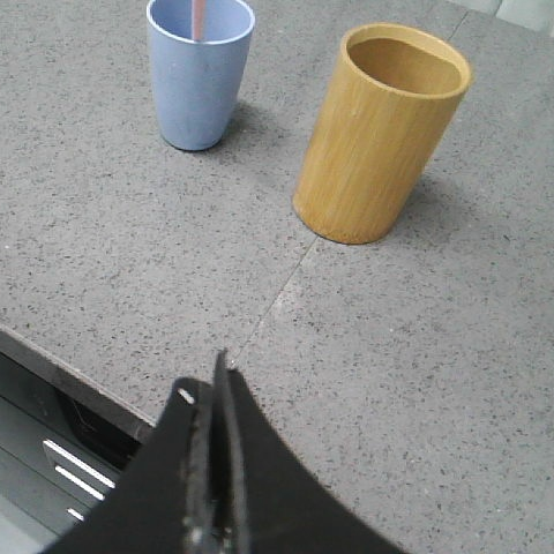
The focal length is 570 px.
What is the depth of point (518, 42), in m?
0.644
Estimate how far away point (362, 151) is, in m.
0.360
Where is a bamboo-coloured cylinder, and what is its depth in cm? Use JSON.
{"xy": [419, 72], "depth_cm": 38.1}
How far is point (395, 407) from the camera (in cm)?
34.6
